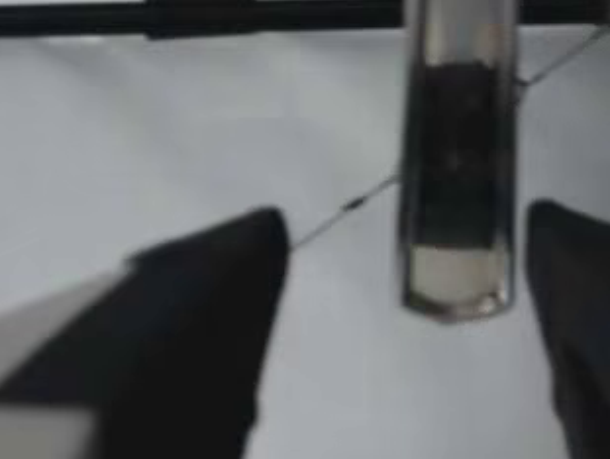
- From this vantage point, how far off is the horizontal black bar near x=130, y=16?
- 94.7 centimetres.
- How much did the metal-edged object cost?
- The photo can't show what the metal-edged object cost.
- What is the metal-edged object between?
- It is between the two dark gripper fingers.
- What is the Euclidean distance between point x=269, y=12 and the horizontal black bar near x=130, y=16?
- 10.4 centimetres.
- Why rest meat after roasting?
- Resting lets the juices settle so the meat stays moist when cut.
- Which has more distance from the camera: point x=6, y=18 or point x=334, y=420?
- Point x=6, y=18.
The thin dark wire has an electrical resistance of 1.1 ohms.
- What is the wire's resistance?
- The wire's resistance is 1.1 ohms.
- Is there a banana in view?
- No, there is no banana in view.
